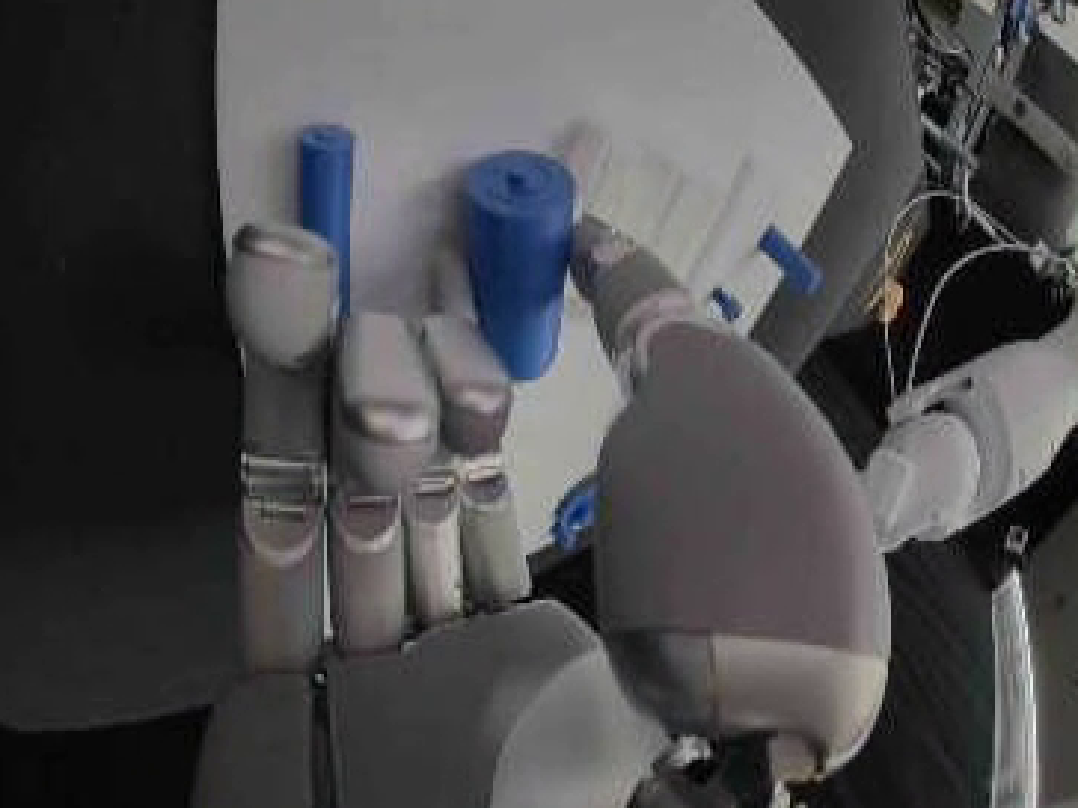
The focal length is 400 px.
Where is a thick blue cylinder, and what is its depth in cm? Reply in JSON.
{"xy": [518, 206], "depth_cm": 10.7}
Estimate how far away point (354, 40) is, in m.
0.08
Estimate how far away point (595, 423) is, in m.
0.27
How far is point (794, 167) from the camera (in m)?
0.21
